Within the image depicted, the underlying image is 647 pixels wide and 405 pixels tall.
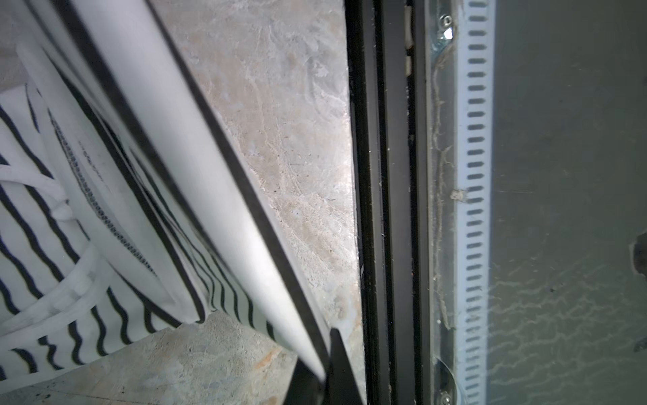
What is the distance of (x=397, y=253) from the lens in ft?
0.743

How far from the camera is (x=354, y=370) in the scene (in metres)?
0.234

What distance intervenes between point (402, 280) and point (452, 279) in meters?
0.055

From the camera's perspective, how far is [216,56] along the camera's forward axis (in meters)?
0.180

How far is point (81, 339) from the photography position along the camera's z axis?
0.181 m

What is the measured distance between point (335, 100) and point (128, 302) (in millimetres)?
233

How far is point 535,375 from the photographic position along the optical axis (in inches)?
10.76

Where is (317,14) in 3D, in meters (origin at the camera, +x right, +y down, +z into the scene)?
(-0.001, -0.151, 0.189)

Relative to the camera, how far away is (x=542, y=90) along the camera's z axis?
230mm

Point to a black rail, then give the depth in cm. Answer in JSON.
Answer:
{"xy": [384, 210], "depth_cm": 22.0}

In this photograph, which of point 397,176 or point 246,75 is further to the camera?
point 397,176

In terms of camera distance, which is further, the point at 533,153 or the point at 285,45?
the point at 533,153

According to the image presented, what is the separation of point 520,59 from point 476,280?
0.211 meters

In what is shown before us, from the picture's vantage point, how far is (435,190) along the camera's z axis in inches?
8.74

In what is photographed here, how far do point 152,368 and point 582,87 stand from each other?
19.46 inches

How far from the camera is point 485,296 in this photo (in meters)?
0.246

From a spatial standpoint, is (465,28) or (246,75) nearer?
(246,75)

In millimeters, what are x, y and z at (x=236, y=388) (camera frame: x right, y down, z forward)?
(-78, 160, 214)
